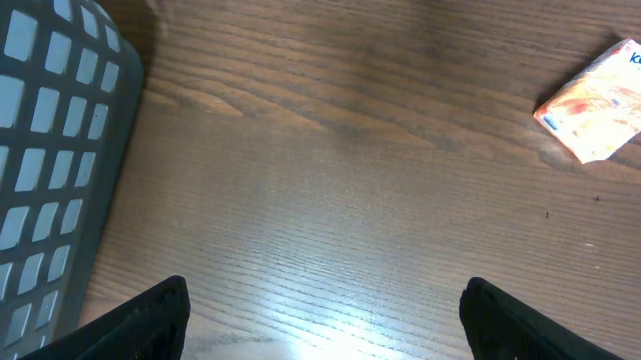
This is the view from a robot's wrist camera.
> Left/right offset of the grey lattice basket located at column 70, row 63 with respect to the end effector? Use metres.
It comes to 0.155 metres to the left.
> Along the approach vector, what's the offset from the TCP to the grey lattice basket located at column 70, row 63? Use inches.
It's 5.5 inches.
